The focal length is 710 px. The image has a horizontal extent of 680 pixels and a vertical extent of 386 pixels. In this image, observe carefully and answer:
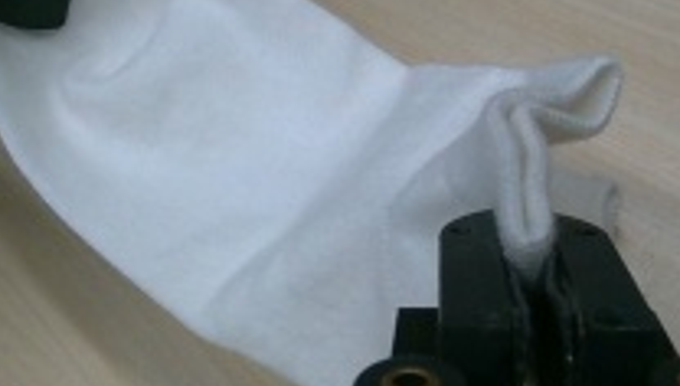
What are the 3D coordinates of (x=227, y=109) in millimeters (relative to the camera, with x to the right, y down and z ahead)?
(-27, -20, 183)

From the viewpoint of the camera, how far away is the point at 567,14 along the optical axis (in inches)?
8.42

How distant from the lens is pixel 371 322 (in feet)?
0.44

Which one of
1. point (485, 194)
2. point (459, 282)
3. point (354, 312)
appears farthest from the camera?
point (354, 312)

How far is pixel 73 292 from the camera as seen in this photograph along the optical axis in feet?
0.72

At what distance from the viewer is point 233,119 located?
0.598 feet

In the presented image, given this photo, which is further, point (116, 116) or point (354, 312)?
point (116, 116)

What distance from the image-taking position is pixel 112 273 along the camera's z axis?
21.7 centimetres

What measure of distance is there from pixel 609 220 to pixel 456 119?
54mm

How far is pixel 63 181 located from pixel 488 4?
0.13 meters

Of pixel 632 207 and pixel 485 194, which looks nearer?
pixel 485 194

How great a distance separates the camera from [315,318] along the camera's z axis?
0.14 meters

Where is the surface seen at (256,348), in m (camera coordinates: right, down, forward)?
(-0.017, 0.032, 0.151)

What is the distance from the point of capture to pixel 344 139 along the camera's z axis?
0.17m

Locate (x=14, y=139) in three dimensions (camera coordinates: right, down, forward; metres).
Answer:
(-0.077, -0.013, 0.187)

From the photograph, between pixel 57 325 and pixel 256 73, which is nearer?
pixel 256 73

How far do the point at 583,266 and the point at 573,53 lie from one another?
5.40 inches

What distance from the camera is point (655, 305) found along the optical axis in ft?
0.52

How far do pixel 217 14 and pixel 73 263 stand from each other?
89 mm

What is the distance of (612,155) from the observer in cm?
18.2

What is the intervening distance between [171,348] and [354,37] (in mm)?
95

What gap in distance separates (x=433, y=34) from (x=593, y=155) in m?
0.07

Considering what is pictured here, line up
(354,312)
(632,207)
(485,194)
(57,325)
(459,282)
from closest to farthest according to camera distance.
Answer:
(459,282), (485,194), (354,312), (632,207), (57,325)
